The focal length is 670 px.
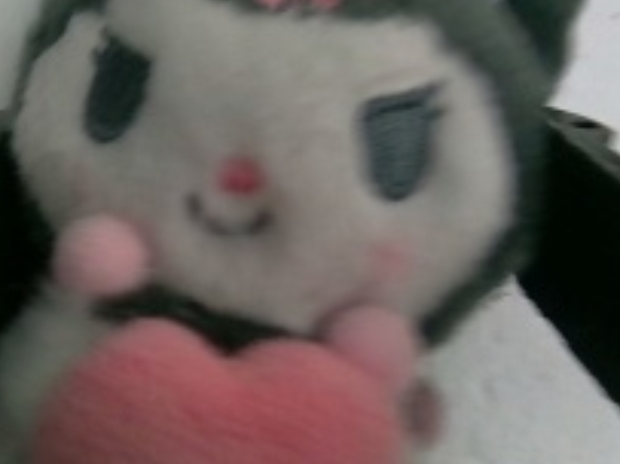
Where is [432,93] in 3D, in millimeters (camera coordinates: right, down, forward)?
(13, -15, 74)

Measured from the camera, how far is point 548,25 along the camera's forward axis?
0.320 feet

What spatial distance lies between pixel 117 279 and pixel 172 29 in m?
0.028

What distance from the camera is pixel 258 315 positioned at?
0.242 feet

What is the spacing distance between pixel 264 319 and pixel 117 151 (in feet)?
0.081

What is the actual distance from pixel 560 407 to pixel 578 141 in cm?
5.3

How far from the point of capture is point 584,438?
4.90 inches

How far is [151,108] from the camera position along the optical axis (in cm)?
7.0

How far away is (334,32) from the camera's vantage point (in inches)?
2.79

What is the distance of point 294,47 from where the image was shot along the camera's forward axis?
0.070m

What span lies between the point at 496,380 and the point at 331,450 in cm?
6.7

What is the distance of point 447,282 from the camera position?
0.081 meters

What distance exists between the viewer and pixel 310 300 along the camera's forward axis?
0.074m

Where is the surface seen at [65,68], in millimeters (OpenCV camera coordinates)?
(-28, -19, 73)

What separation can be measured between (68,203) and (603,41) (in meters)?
0.135

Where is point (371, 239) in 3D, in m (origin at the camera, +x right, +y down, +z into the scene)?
(0.006, 0.001, 0.074)

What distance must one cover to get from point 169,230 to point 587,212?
0.177 feet

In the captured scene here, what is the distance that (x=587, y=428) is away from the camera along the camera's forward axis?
0.411 feet
